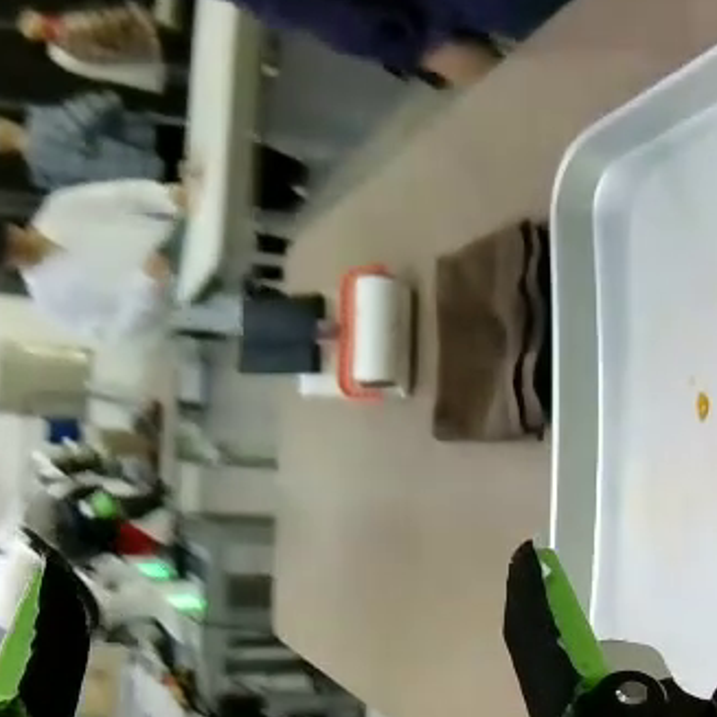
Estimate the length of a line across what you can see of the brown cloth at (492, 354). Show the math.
Physical size: about 16.2 cm
Opposite edges: (492, 233), (492, 439)
Size in pixels = 439 - 233 = 206 px
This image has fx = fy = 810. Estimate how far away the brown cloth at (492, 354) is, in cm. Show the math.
Depth = focal length * physical size / size in pixels = 810 * 16.2 / 206 = 63.7 cm
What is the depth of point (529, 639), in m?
0.12
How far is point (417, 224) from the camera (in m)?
0.80
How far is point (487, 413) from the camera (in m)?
0.60
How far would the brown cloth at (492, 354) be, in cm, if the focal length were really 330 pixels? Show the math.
Depth = focal length * physical size / size in pixels = 330 * 16.2 / 206 = 26.0 cm
